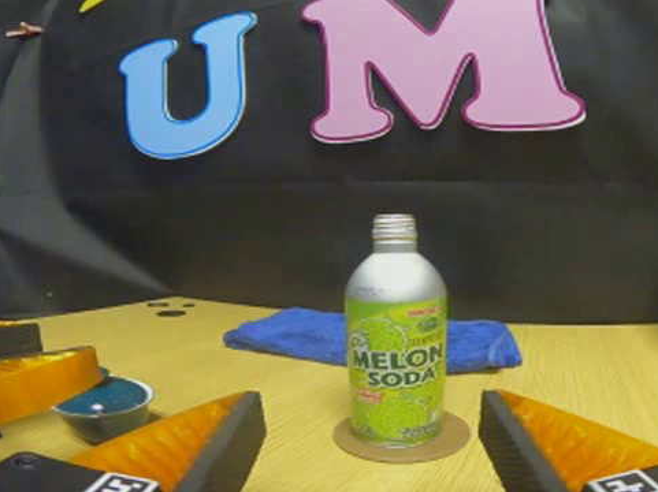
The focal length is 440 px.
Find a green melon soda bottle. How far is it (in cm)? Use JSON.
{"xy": [397, 350], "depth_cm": 26.7}
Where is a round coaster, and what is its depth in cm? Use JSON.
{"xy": [405, 457], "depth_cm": 27.7}
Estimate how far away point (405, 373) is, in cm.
27.1
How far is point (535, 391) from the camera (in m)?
0.38
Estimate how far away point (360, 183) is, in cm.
62.9
